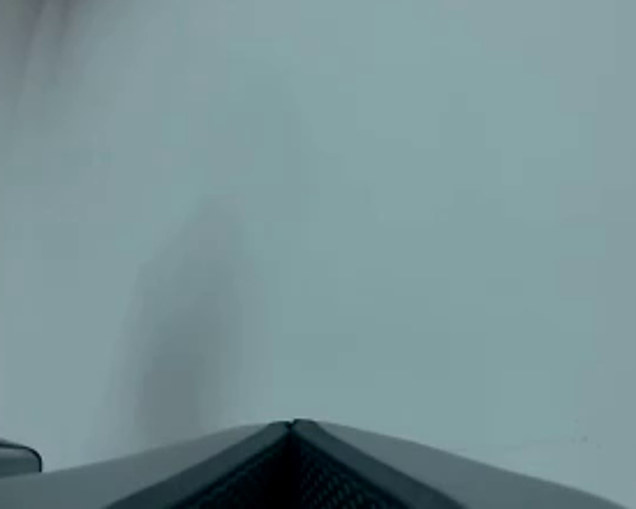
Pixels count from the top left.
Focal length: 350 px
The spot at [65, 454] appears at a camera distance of 69.7 centimetres.
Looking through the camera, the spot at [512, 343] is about 36.9 centimetres away.
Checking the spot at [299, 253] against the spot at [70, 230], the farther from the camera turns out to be the spot at [70, 230].
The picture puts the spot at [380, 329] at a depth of 43.5 centimetres.
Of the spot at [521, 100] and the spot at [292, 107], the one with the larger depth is the spot at [292, 107].
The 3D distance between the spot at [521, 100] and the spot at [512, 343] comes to 29.8 centimetres.
